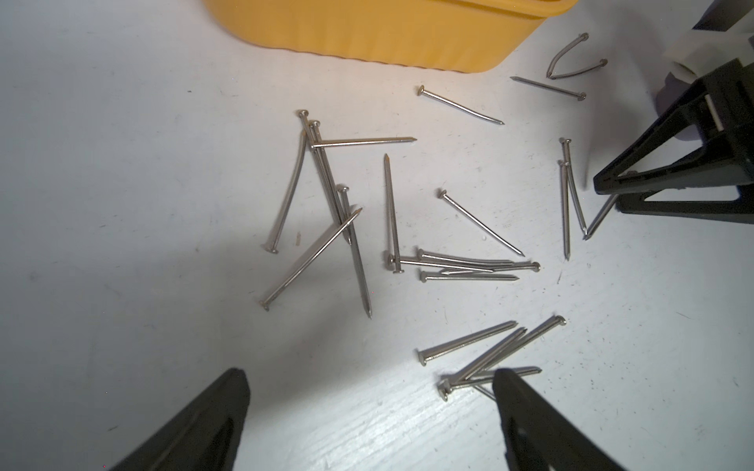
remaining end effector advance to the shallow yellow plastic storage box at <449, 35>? approx. 0.135 m
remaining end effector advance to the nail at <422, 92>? approx. 0.150 m
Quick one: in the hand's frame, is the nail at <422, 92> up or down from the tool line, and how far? up 0.085 m
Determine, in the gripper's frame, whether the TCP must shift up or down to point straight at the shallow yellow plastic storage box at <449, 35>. up
